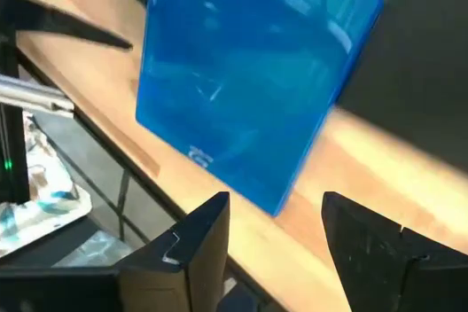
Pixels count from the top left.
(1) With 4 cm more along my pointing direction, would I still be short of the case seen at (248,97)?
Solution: Yes
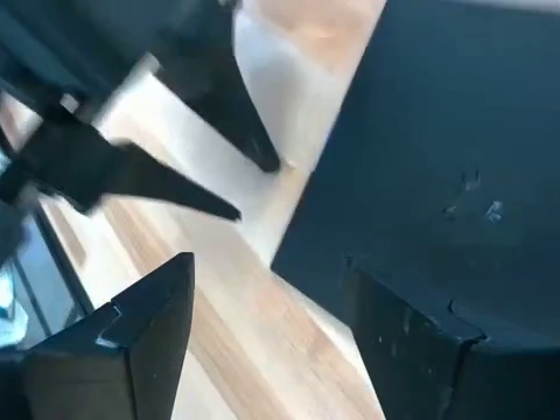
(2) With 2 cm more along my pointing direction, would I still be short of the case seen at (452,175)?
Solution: Yes
